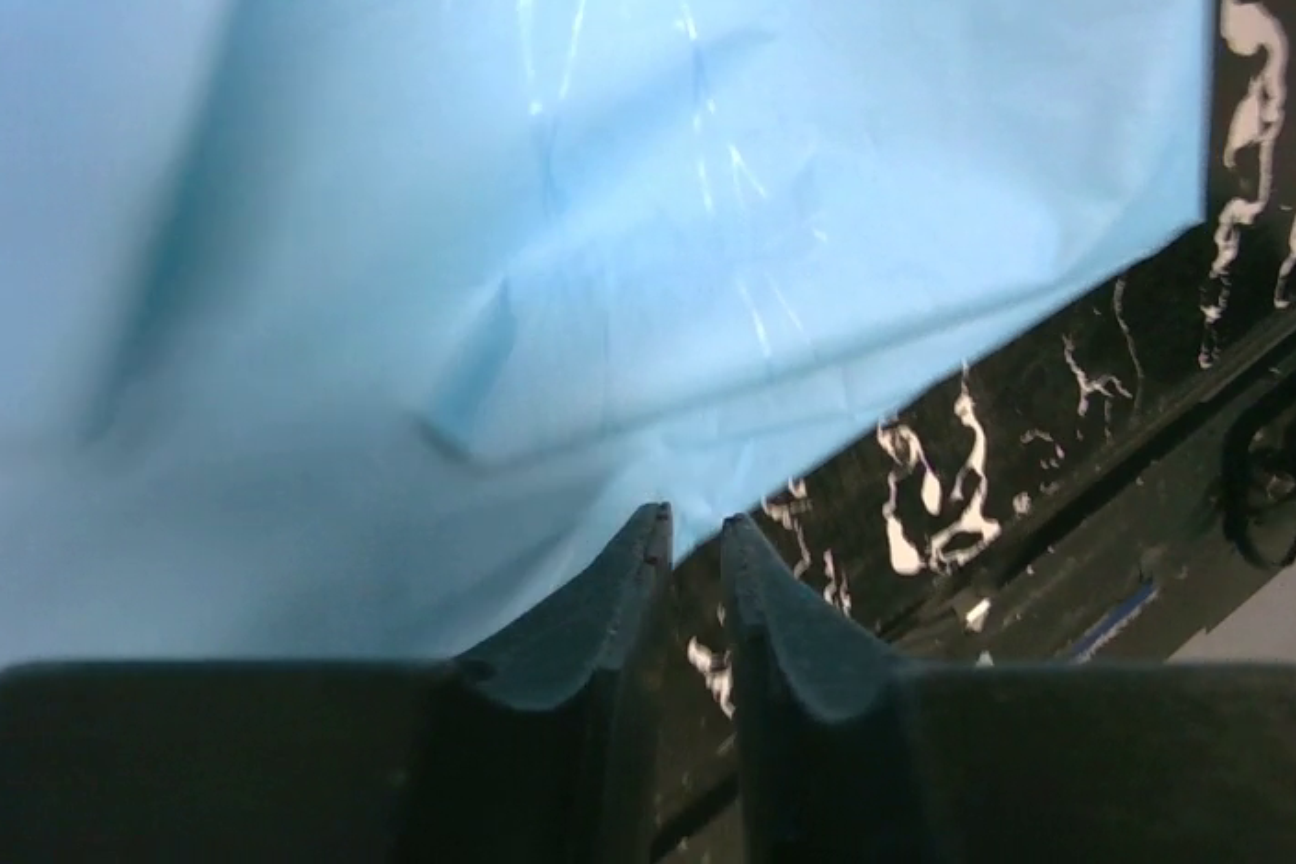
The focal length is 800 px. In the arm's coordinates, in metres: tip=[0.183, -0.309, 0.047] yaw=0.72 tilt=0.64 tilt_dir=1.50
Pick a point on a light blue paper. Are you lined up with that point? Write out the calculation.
Light blue paper: at (440, 267)
Spot straight below the gripper: (633, 465)
Offset right in the picture ≈ -0.034 m
Offset up in the picture ≈ 0.047 m
Picture right, in the arm's axes = (cos(yaw), sin(yaw)) = (cos(0.72), sin(0.72)) = (0.752, 0.659)
Picture up, in the arm's axes = (-sin(yaw), cos(yaw)) = (-0.659, 0.752)
Move = offset right × picture right + offset up × picture up = -0.034 × (0.752, 0.659) + 0.047 × (-0.659, 0.752) = (-0.057, 0.013) m
New position = tip + move = (0.183, -0.309) + (-0.057, 0.013) = (0.126, -0.296) m
Length of the move = √((-0.057)² + 0.013²) = 0.058 m
Lined up (within 0.02 m)? 0.058 ≥ 0.02, so no
